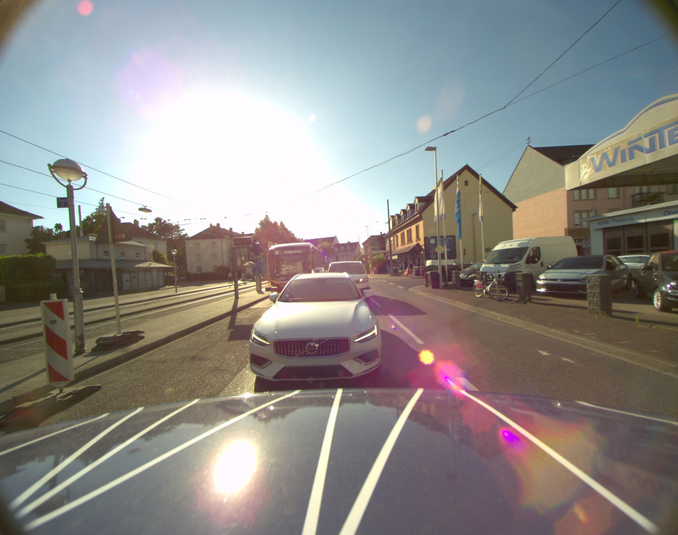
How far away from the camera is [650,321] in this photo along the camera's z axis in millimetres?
5711

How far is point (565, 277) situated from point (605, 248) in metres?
12.9

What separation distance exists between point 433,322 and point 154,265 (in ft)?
113

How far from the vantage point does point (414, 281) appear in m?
21.9

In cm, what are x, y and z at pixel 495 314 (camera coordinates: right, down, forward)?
(476, 137, 731)

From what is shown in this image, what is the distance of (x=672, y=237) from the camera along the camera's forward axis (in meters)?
12.9

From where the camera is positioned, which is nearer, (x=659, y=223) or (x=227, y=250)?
(x=659, y=223)

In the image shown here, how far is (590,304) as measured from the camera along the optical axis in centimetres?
602

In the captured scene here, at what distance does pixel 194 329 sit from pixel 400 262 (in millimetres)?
35806

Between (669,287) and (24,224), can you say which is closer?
(669,287)

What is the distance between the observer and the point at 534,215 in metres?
33.9

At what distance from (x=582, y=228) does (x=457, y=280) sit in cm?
2902

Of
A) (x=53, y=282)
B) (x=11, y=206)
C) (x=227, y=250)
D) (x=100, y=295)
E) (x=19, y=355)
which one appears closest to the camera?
(x=19, y=355)

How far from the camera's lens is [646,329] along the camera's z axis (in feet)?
17.0

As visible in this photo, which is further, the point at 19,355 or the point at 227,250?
the point at 227,250

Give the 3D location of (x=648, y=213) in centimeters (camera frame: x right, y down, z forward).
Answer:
(1771, -326, 1370)

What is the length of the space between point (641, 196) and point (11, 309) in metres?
60.7

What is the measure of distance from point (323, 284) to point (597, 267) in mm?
11416

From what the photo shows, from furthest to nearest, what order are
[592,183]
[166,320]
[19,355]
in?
[166,320]
[592,183]
[19,355]

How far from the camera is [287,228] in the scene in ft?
220

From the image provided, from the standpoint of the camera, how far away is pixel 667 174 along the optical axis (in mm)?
7009

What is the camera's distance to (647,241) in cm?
1405

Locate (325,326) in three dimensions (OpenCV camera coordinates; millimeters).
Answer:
(-204, 771, 3247)
